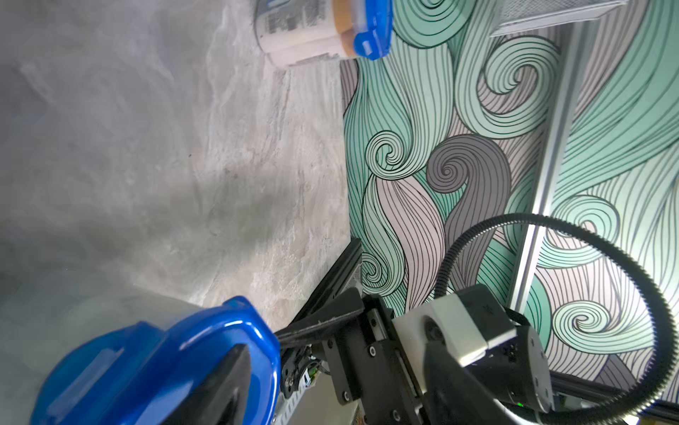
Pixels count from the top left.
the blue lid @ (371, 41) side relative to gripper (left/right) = right
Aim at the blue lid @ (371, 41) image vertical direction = up
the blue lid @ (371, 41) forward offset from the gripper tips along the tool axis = 22.7cm
